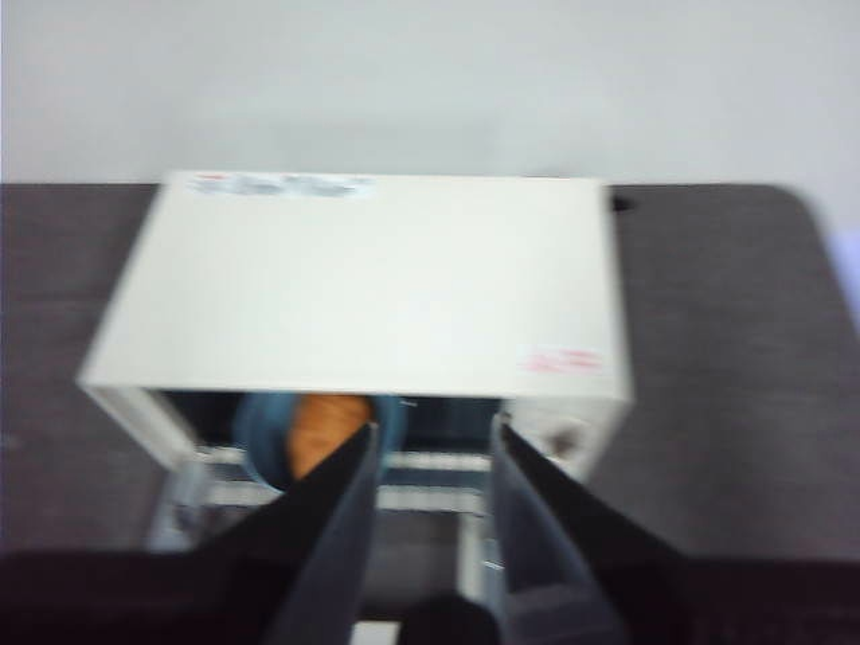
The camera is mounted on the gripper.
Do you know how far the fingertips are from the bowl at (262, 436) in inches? 14.6 inches away.
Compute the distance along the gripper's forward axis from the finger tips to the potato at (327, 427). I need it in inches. Something like 10.7 inches.
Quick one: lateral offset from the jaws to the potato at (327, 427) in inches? Looks like 3.3 inches to the left.
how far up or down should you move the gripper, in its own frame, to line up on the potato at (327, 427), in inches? Go 6.4 inches down.
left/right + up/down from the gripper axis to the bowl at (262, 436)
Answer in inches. It's 5.4 inches to the left and 7.2 inches down in the gripper's frame.
